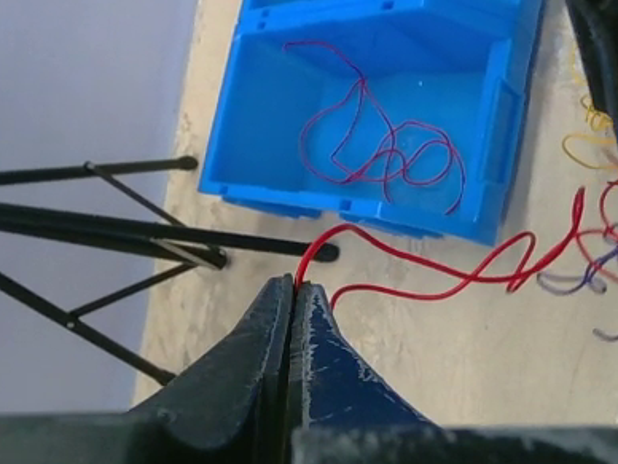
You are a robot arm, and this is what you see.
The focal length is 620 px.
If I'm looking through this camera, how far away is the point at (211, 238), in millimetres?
About 516 mm.

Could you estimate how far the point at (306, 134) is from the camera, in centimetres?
About 59.4 cm.

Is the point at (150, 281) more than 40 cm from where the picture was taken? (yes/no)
Yes.

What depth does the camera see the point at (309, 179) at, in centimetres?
About 59.3 cm.

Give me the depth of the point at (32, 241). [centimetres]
About 70.6 cm.

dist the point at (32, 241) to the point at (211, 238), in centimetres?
About 29.8 cm.

